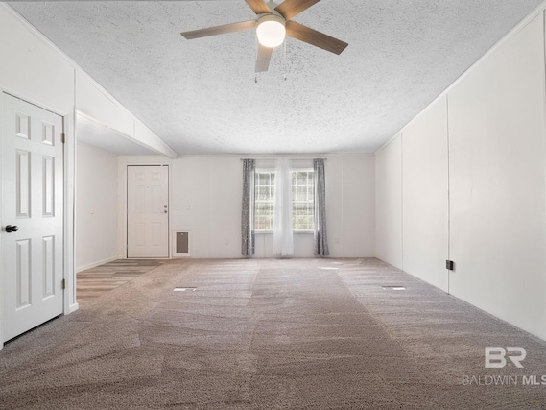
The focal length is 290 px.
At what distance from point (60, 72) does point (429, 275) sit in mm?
4993

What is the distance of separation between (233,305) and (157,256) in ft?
13.6

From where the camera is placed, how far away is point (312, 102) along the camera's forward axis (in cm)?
379

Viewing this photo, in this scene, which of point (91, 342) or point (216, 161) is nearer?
point (91, 342)

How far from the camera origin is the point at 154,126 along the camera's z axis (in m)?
4.82

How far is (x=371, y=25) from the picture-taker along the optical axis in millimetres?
2317

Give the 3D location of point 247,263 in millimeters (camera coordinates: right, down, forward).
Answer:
(-528, 1192, 5888)

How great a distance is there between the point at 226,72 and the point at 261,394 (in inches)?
113

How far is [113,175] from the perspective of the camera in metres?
6.47

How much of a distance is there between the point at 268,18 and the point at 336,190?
516 cm

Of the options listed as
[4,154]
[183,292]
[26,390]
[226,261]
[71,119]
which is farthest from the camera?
[226,261]

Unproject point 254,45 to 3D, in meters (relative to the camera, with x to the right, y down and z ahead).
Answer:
(-0.16, -1.42, 2.58)

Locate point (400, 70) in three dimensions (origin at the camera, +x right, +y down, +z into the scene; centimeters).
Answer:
(133, -140, 300)

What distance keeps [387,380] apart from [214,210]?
216 inches

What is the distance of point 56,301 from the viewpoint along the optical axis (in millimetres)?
2820

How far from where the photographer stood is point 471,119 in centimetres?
310

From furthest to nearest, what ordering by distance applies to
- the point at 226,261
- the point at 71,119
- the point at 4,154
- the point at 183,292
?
the point at 226,261 → the point at 183,292 → the point at 71,119 → the point at 4,154

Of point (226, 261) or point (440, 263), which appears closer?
point (440, 263)

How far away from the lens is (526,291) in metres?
2.40

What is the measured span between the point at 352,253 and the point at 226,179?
3.39m

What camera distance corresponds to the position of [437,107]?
3.83 meters

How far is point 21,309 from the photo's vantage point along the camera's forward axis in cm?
242

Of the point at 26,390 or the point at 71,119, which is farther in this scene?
the point at 71,119
